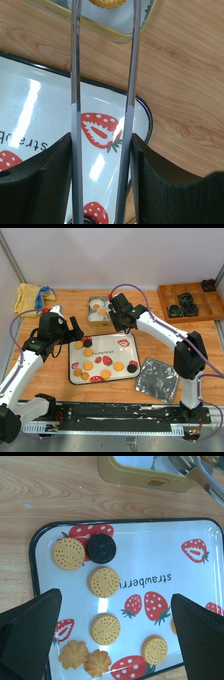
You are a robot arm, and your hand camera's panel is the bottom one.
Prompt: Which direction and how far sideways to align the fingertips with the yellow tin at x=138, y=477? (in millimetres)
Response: right by 31 mm

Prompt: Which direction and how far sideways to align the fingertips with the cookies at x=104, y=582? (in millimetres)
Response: left by 19 mm

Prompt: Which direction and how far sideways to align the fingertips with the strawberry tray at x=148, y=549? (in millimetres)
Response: right by 53 mm

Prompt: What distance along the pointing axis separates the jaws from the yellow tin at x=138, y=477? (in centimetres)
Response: 22.3 cm

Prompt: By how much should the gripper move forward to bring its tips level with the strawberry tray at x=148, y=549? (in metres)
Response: 0.171 m

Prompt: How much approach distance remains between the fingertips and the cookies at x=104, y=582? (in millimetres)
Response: 104 mm

